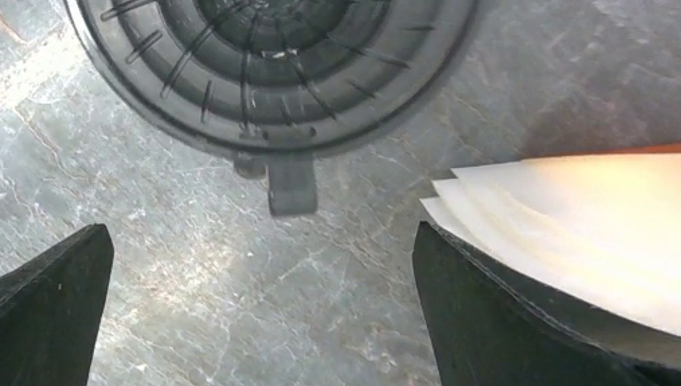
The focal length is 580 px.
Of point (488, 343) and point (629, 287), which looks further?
point (629, 287)

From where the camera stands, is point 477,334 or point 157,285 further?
point 157,285

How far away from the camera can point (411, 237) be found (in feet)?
1.109

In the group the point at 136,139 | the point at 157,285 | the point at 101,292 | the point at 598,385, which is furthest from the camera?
the point at 157,285

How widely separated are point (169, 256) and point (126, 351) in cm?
6.6

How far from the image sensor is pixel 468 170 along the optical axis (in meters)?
0.328

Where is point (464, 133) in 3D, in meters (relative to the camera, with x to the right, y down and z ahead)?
(0.067, -0.033, 0.327)

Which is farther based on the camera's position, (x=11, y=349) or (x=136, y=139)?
(x=136, y=139)

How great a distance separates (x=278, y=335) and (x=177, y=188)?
105 millimetres

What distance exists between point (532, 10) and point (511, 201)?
0.104 metres

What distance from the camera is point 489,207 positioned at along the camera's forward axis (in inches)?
11.70

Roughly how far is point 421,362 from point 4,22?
304mm

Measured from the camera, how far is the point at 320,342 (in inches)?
13.67

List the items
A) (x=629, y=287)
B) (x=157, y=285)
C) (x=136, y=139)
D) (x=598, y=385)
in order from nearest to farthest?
(x=598, y=385) → (x=629, y=287) → (x=136, y=139) → (x=157, y=285)

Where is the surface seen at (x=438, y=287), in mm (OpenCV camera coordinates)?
(21, 21, 134)

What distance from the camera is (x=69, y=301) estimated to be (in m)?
0.113

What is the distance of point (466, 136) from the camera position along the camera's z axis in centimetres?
32.8

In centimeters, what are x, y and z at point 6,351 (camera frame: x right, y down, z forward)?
(-5.2, 2.5, 8.5)

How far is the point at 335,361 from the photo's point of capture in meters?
0.351

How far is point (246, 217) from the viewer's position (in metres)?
0.324

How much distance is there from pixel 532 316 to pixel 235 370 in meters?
0.284

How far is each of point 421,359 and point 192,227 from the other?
6.17 inches

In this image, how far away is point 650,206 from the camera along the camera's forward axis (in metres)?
0.270
